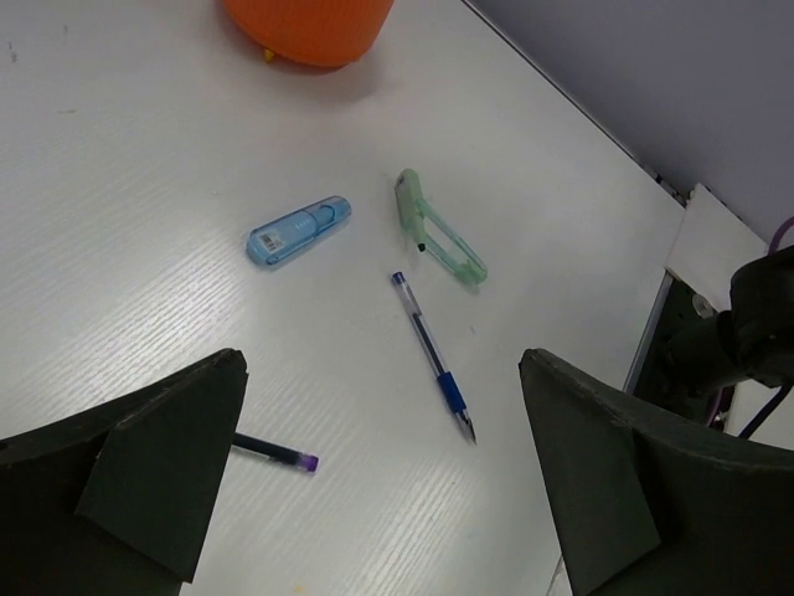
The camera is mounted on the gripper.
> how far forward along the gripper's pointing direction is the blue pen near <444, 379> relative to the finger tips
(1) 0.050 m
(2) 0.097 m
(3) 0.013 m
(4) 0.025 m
(2) 0.097 m
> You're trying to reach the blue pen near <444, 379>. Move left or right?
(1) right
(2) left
(1) right
